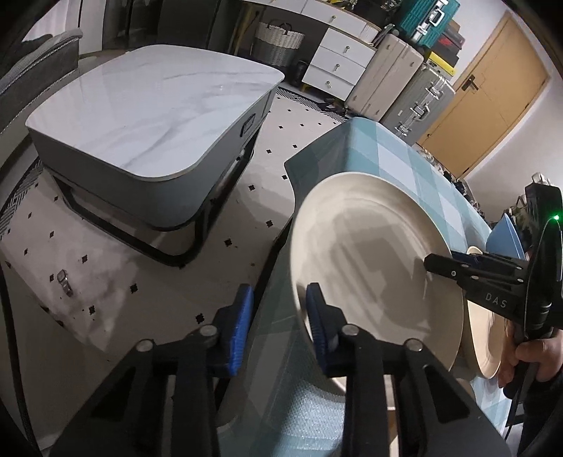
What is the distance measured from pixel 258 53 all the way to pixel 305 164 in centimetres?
134.1

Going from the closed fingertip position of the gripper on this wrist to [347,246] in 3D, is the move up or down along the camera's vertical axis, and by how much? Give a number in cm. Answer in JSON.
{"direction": "up", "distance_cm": 2.5}

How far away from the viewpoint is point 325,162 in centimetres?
30.3

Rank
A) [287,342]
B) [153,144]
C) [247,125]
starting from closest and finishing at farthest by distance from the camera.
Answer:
1. [287,342]
2. [153,144]
3. [247,125]

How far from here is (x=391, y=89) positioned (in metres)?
1.076

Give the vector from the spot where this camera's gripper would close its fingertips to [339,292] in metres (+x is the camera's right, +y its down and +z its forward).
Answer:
(0.041, 0.006, 0.009)

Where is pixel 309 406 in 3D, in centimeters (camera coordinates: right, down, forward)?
(1.8, 10.3, 9.6)

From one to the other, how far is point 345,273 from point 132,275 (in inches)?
21.08

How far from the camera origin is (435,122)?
148.8cm

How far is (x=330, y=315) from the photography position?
86mm

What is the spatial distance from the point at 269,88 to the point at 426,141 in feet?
6.759

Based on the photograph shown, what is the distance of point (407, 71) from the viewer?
919 mm

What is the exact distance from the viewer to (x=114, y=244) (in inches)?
18.62

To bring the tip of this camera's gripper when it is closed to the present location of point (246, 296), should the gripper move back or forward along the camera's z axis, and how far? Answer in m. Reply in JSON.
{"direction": "back", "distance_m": 0.029}

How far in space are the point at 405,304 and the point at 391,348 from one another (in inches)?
4.35

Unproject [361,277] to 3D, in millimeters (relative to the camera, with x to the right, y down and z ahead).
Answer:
(62, 33, 153)

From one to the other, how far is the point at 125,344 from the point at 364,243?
1.812 feet

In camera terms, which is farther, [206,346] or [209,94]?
[209,94]

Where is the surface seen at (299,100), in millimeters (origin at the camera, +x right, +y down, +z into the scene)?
(132, -871, 1230)

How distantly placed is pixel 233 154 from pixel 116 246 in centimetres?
40.9

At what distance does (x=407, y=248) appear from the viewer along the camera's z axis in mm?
184

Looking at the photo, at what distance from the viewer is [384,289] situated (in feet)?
0.509

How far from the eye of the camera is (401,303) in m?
0.155

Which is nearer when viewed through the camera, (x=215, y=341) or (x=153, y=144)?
(x=215, y=341)

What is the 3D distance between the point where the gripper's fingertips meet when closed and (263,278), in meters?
0.466

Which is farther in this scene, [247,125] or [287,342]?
[247,125]

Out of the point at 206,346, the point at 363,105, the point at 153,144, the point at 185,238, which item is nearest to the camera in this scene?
the point at 206,346
